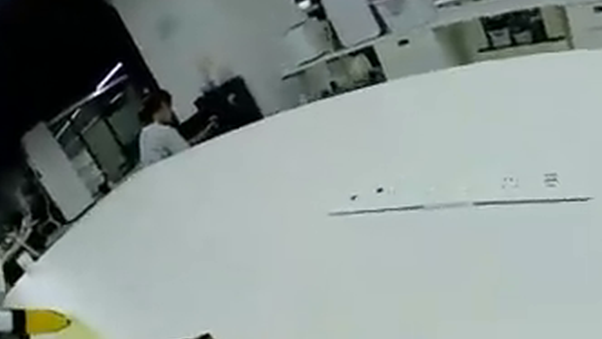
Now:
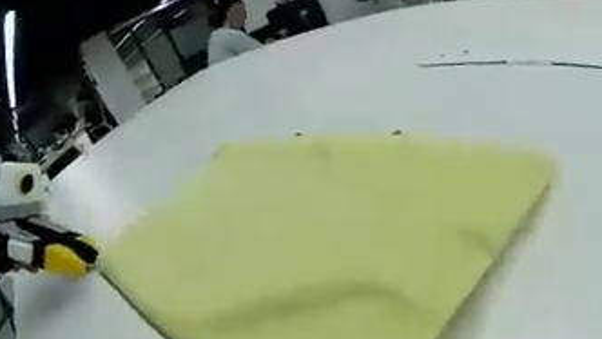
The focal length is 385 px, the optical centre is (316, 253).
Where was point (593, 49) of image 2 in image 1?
[520, 166]
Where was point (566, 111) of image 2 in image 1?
[483, 295]
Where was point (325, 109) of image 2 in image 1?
[234, 281]
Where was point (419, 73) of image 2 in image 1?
[329, 226]
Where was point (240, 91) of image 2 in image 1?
[161, 226]
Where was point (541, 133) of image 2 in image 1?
out of view
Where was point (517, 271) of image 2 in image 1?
out of view
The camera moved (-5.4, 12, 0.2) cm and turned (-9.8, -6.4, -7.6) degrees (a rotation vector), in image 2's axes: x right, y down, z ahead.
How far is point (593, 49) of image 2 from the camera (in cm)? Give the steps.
Same point in image 1: (520, 166)
Lens distortion: too large to triangulate
Depth ≈ 31.3 cm
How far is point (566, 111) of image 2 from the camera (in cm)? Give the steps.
Same point in image 1: (483, 295)
Lens distortion: too large to triangulate
Depth ≈ 24.8 cm
